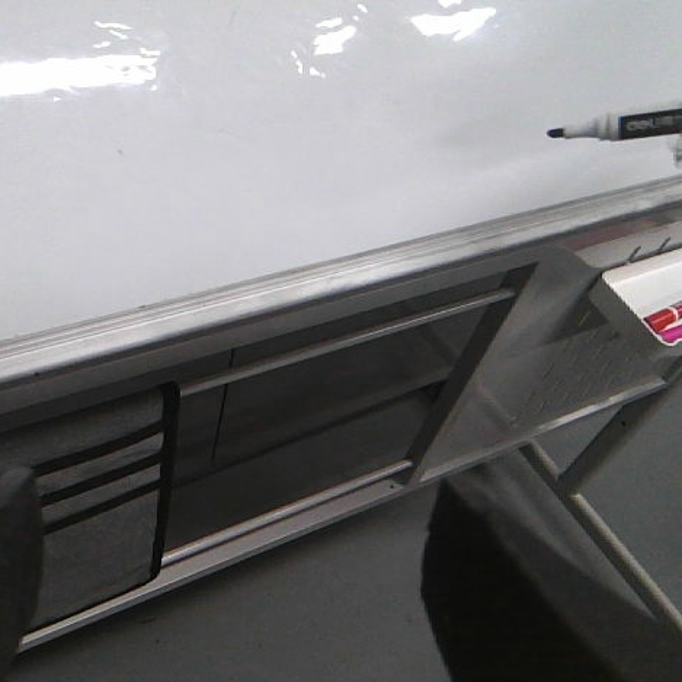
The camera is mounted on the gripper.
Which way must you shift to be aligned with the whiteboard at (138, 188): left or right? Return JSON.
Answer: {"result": "left"}
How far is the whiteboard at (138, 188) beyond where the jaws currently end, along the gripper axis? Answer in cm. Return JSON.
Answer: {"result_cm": 23.7}
